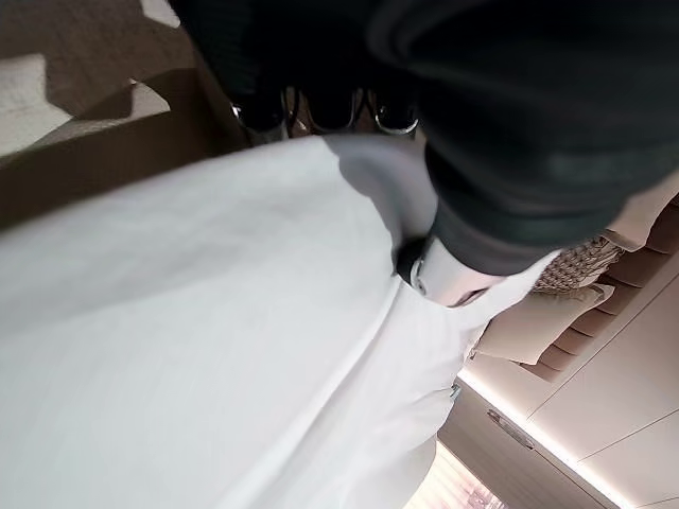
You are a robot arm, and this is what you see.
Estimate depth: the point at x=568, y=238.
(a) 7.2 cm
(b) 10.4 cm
a
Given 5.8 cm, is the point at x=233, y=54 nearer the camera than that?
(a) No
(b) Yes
a
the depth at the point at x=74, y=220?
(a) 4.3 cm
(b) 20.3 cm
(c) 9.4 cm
c
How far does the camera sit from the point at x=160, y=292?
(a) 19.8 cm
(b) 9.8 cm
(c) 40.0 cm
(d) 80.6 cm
b
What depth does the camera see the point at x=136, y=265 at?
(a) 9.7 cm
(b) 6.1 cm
a
